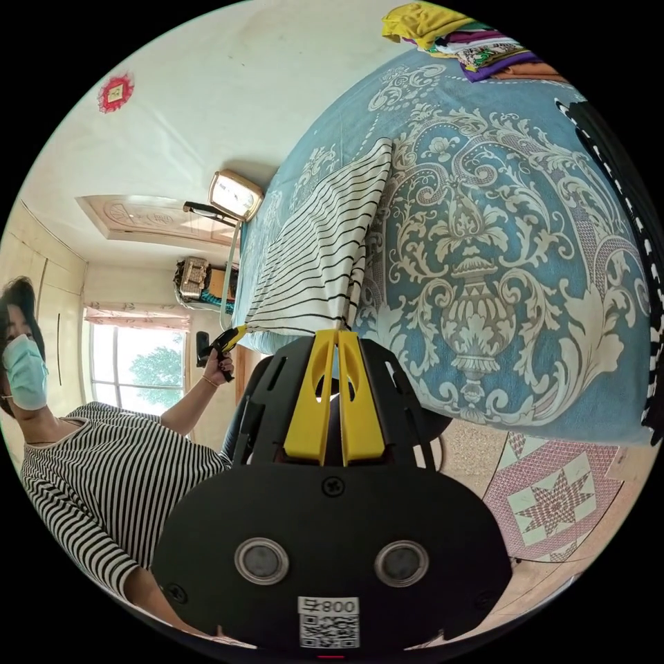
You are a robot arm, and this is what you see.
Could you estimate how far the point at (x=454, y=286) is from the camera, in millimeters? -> 184
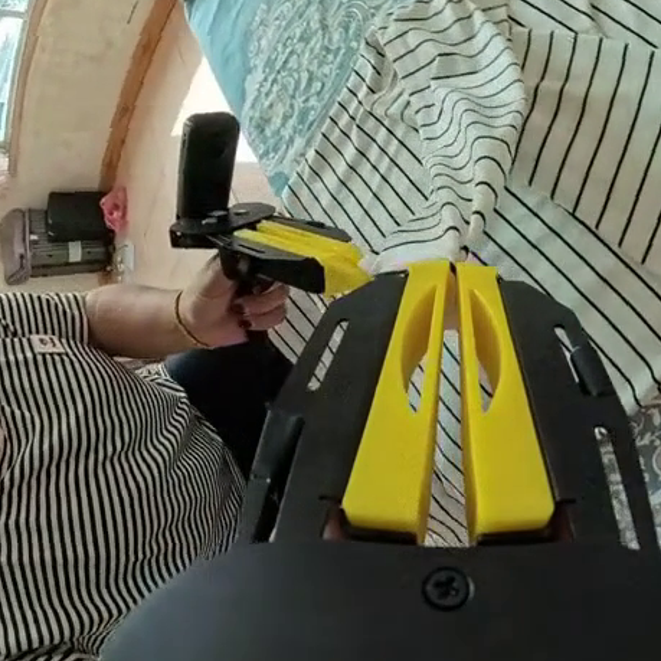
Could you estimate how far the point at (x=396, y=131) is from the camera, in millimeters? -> 498
